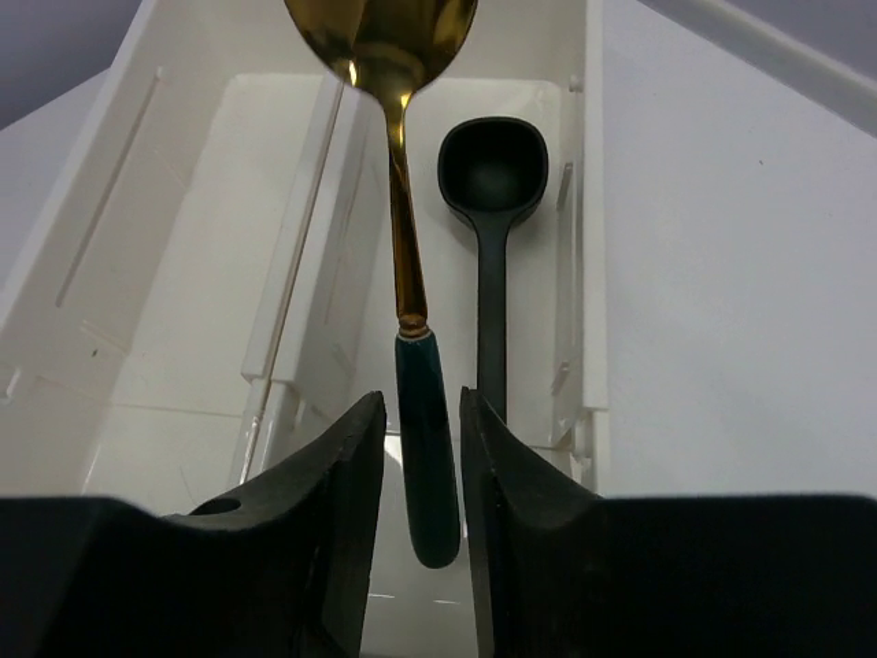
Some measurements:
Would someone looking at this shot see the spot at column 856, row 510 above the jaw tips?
no

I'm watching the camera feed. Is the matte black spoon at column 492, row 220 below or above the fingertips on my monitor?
above

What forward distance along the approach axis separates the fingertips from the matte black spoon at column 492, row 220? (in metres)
approximately 0.090 metres

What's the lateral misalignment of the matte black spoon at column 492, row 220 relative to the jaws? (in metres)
right 0.026 metres

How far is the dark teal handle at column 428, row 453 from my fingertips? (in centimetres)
approximately 1.4 centimetres

